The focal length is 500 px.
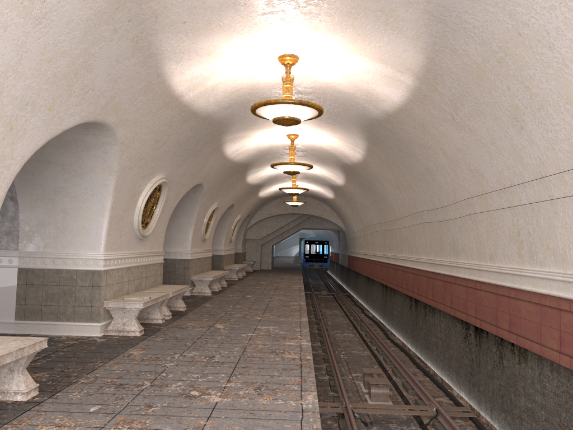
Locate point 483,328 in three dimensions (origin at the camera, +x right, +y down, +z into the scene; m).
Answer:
(2.81, 1.62, 7.07)

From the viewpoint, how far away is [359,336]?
14099 millimetres

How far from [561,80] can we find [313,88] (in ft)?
14.9

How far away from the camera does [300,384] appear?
509cm

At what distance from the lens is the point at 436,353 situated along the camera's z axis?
9.76 metres

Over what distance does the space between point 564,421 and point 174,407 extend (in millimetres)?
3923

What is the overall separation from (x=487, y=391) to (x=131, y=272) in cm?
602

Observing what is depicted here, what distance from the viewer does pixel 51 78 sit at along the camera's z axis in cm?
463

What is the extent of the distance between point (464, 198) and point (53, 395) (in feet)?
19.5

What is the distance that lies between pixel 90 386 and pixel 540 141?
5000mm

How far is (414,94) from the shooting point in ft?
21.9

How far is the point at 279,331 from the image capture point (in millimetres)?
8144

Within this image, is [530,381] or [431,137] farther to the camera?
[431,137]

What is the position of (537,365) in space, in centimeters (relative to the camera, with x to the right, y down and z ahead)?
(287, 172, 568)

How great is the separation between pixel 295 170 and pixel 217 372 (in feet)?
21.8

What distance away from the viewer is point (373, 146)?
33.6ft

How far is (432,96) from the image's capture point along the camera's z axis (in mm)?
6315

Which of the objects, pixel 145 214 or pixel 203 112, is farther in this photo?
pixel 145 214

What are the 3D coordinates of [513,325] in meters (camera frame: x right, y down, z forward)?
(2.79, 1.36, 6.09)

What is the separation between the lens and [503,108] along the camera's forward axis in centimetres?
516

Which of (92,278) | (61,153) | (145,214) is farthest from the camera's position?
(145,214)

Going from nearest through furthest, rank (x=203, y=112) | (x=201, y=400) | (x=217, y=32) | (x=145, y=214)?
1. (x=201, y=400)
2. (x=217, y=32)
3. (x=203, y=112)
4. (x=145, y=214)

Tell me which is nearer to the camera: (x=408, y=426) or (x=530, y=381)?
(x=530, y=381)
